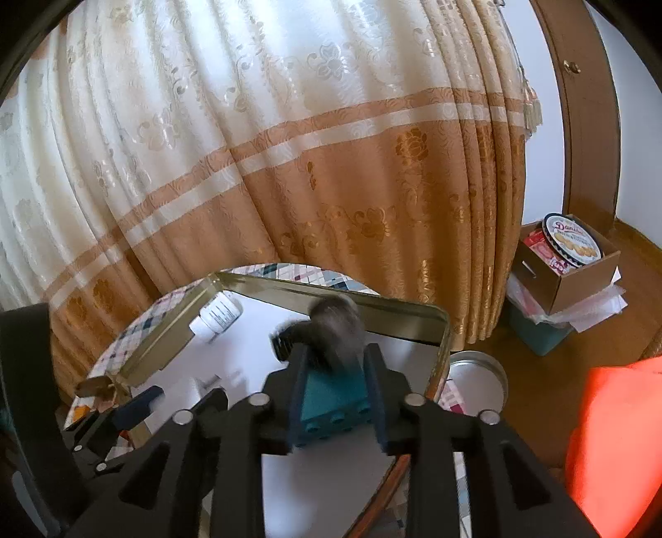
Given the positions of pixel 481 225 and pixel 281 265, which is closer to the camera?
pixel 281 265

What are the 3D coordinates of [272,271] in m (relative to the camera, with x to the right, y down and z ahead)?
(-0.085, -0.018, 0.345)

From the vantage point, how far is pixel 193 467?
0.05 metres

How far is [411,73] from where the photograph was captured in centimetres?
34.5

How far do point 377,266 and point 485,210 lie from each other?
289mm

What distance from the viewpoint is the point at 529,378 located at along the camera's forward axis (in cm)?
60.2

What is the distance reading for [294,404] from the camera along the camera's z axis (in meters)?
0.08

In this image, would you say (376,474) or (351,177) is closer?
(376,474)

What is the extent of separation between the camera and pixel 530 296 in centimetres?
59.5

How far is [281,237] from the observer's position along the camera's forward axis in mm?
464

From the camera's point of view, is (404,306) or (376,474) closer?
(376,474)

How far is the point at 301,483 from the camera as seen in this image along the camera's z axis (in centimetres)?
12.4

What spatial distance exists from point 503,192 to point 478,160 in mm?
112

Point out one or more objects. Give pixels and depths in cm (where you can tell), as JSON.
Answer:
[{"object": "cardboard box", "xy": [579, 282]}, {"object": "teal block", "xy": [331, 393], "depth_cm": 13.6}, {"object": "round lid", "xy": [476, 373], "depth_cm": 65.2}]

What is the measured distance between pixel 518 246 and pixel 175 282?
0.91 metres

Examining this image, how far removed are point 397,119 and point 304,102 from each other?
195 mm

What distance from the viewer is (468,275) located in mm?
558

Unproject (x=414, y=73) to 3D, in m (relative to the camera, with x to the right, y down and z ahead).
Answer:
(0.152, -0.400, 0.338)
